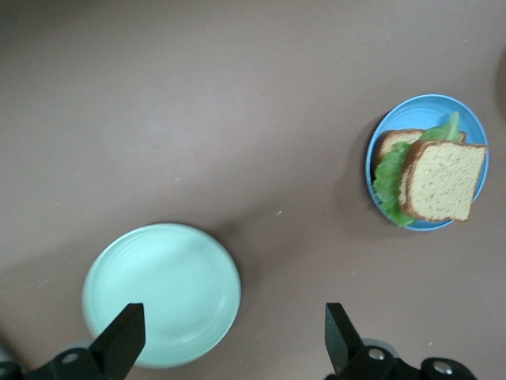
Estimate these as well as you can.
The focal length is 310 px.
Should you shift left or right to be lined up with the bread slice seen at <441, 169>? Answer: Right, I think.
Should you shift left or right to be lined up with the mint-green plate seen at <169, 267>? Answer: Left, I think.
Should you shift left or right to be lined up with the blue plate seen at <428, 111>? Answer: Right, I think.
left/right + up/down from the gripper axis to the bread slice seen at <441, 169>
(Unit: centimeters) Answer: Move the gripper 25.8 cm right and 7.2 cm up.
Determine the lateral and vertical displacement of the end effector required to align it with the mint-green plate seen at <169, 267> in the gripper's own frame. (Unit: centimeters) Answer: Go 10.8 cm left and 6.1 cm down.
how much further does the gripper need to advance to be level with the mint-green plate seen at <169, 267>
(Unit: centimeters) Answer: Estimated 25.1 cm.
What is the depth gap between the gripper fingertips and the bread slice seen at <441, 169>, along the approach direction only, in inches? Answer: Around 9.8 in to go.
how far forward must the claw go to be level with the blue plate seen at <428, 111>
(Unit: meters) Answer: Around 0.301 m to go.
